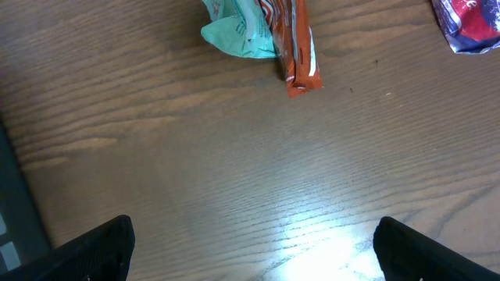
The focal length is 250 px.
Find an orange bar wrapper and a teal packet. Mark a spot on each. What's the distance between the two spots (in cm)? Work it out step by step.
Orange bar wrapper: pixel (301, 53), depth ≈ 22.9 cm
Teal packet: pixel (237, 32), depth ≈ 22.4 cm
Difference in the image plane ≈ 6.0 cm
Depth difference = 22.9 - 22.4 = 0.5 cm
Straight-line distance = √(difference in the image plane² + depth difference²) = √(6.0² + 0.5²) = 6.0 cm
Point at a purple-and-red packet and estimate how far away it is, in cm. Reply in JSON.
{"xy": [467, 16], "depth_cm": 25.0}
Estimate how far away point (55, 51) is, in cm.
27.5
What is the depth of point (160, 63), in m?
0.270
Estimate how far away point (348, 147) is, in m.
0.266
